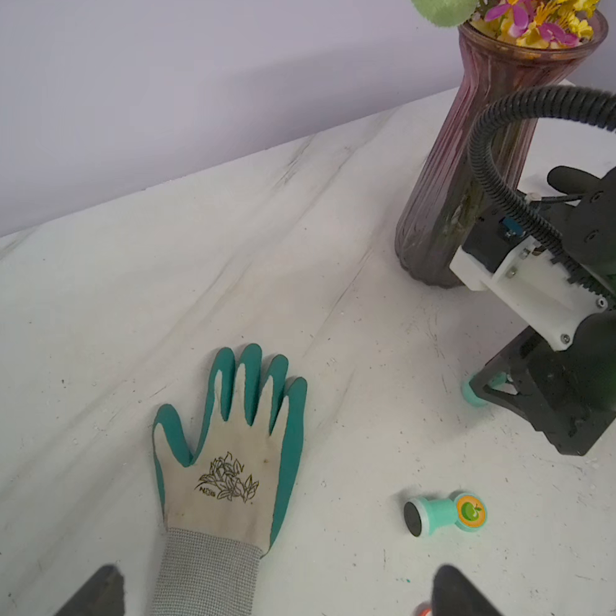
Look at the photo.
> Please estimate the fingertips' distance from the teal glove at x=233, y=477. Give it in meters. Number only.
0.246
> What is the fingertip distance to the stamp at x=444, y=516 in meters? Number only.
0.262
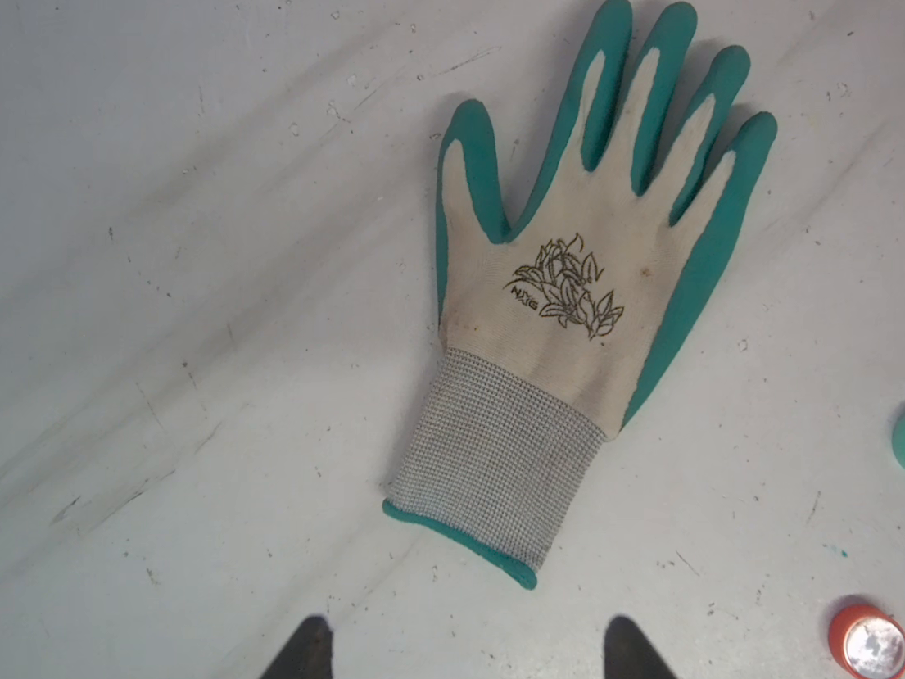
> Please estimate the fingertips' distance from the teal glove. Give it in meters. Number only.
0.161
